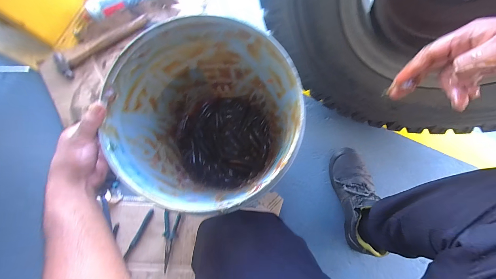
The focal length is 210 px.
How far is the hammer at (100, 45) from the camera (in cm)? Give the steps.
Opposite edges: (54, 61), (149, 20)
Actual size across the line of sight: about 36.8 cm
Size in the image = sqrt((149 - 54)^2 + (61 - 20)^2) = 103 px
Distance from the camera = focal length * actual size / size in the image = 210 * 36.8 / 103 = 75.0 cm
